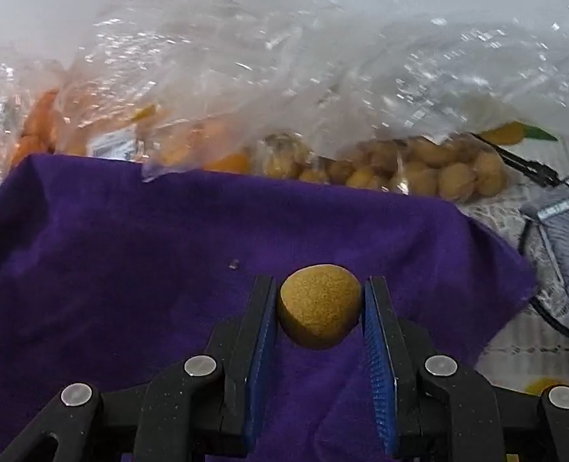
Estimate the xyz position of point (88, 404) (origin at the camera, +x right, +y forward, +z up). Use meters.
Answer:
(-0.038, 0.068, -0.034)

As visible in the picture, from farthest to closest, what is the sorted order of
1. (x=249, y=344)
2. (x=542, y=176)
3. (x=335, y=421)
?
(x=542, y=176) > (x=335, y=421) > (x=249, y=344)

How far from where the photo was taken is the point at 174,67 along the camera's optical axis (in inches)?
10.48

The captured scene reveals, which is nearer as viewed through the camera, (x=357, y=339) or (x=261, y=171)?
(x=357, y=339)

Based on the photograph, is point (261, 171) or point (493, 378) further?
point (261, 171)

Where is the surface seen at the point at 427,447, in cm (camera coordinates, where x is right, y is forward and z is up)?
(2.6, 6.7, -4.2)

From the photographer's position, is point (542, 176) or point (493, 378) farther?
point (542, 176)

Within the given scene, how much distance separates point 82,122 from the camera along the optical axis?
0.287m

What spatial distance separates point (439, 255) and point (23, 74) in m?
0.373

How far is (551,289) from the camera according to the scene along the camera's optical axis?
18.8 centimetres

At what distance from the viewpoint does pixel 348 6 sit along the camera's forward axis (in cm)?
20.1

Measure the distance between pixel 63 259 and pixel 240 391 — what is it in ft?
0.772

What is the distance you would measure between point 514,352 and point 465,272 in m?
0.054

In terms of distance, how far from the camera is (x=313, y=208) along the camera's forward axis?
220 mm

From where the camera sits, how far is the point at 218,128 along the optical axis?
24.9 centimetres

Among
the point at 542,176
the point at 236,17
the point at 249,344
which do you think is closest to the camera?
the point at 249,344

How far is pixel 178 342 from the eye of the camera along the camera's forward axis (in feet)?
0.682

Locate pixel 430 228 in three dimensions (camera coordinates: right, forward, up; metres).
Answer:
(0.072, 0.193, 0.001)

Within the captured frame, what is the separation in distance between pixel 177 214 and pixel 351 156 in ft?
0.379

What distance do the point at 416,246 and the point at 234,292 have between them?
10.0 centimetres

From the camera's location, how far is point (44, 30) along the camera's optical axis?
338 millimetres

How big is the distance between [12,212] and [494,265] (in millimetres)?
335

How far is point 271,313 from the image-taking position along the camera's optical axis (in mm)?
104
